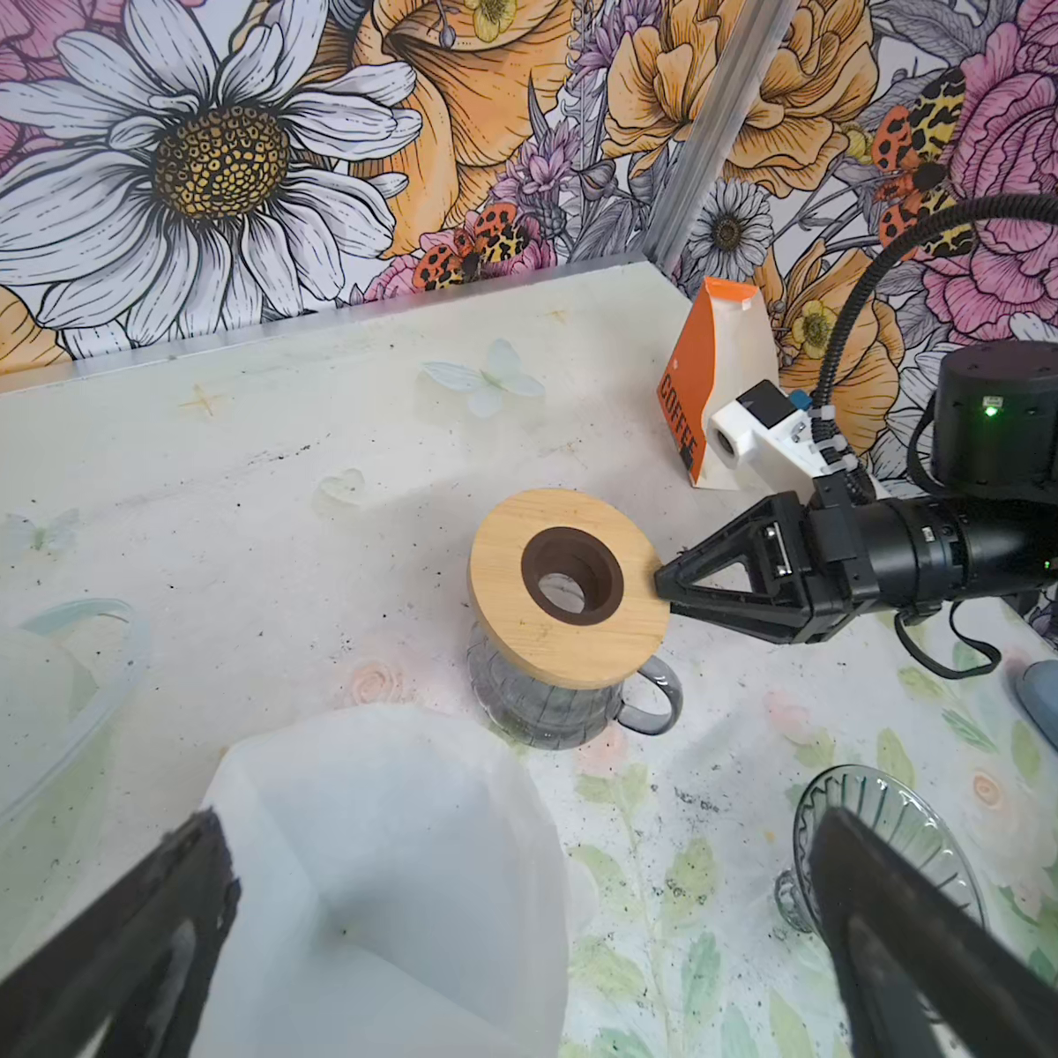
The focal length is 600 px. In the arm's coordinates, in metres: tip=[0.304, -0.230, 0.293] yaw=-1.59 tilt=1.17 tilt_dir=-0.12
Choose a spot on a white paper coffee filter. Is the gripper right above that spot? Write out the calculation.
White paper coffee filter: at (396, 871)
Going straight down, the gripper lands at: (424, 948)
Error right in the picture ≈ -0.011 m
Error up in the picture ≈ 0.022 m
Picture right, in the arm's axes = (cos(yaw), sin(yaw)) = (cos(-1.59), sin(-1.59)) = (-0.019, -1.000)
Picture up, in the arm's axes = (-sin(yaw), cos(yaw)) = (1.000, -0.019)
Move = error right × picture right + error up × picture up = -0.011 × (-0.019, -1.000) + 0.022 × (1.000, -0.019) = (0.022, 0.011) m
New position = tip + move = (0.304, -0.230) + (0.022, 0.011) = (0.326, -0.219) m
Distance to move = √(0.022² + 0.011²) = 0.025 m
Lined up (within 0.02 m)? 0.025 ≥ 0.02, so no
